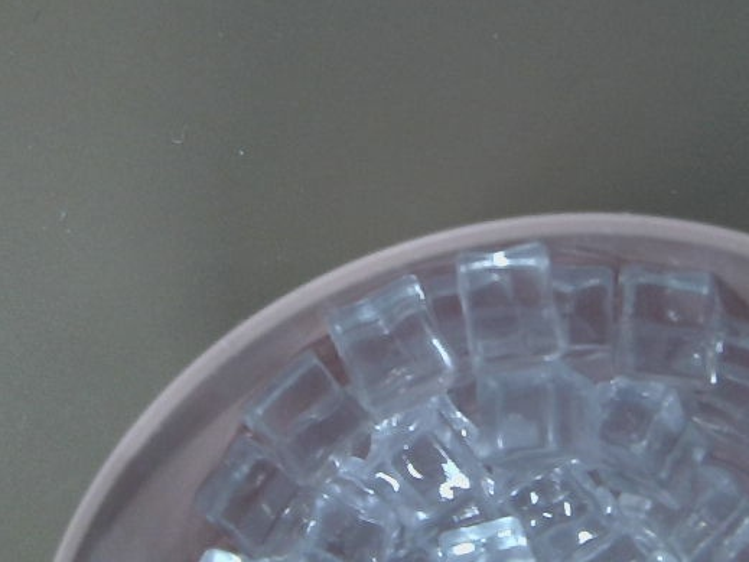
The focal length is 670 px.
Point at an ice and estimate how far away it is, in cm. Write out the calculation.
Pixel: (397, 360)
Edges: (368, 295), (413, 403)
Size in the image = sqrt((413 - 368)^2 + (403 - 295)^2) = 117 px
Actual size ≈ 2.9 cm
Depth = focal length * actual size / size in the image = 670 * 2.9 / 117 = 16.6 cm
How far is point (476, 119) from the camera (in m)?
0.205
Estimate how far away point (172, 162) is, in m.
0.206
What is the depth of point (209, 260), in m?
0.209
